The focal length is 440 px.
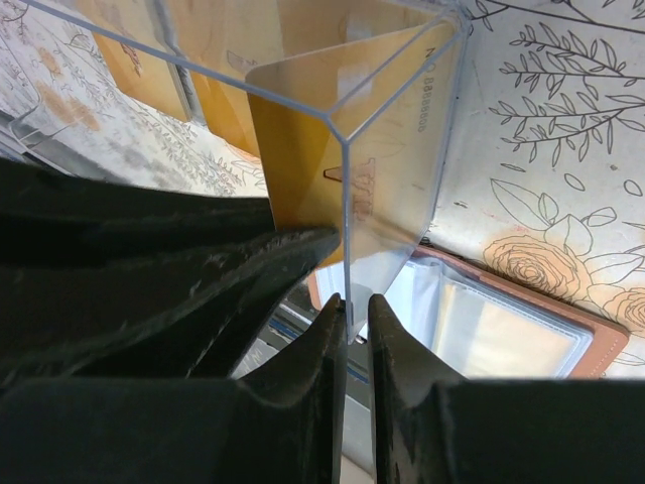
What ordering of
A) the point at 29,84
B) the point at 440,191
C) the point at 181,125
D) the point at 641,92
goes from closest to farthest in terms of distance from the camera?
1. the point at 641,92
2. the point at 440,191
3. the point at 181,125
4. the point at 29,84

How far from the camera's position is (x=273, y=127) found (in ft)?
0.37

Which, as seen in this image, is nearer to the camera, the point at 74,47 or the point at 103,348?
the point at 103,348

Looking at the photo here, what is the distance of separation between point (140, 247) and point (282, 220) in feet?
0.13

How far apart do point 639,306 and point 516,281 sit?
0.142 feet

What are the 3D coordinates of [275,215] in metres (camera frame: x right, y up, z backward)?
(-0.014, 0.008, -0.133)

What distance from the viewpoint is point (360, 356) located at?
0.32m

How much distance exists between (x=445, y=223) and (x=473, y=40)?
74mm

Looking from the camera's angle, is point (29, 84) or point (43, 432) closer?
point (43, 432)

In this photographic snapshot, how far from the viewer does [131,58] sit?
21.9 cm

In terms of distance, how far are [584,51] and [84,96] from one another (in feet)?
1.01

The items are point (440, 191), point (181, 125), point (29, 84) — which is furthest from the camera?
point (29, 84)

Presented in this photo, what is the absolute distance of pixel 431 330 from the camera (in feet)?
0.71

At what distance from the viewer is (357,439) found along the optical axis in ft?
1.66

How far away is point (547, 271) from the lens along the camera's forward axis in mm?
156

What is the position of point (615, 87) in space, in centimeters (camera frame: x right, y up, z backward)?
(7.3, 3.8, -10.2)

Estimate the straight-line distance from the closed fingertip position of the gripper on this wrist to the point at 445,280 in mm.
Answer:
55

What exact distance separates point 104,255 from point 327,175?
5.9cm

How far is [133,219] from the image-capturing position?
4.20 inches

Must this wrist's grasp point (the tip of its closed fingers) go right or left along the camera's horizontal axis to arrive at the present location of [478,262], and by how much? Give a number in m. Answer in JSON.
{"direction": "right", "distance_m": 0.053}

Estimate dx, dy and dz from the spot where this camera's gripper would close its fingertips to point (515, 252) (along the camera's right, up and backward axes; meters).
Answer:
(0.061, 0.016, -0.011)

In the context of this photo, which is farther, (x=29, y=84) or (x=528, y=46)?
(x=29, y=84)

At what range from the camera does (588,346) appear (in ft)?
0.52

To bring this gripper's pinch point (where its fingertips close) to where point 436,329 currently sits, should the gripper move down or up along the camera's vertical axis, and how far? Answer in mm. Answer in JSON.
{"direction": "down", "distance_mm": 24}

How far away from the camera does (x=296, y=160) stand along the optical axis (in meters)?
0.12

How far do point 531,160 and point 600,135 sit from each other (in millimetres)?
21

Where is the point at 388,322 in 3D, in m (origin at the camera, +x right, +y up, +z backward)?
(0.017, -0.021, -0.111)
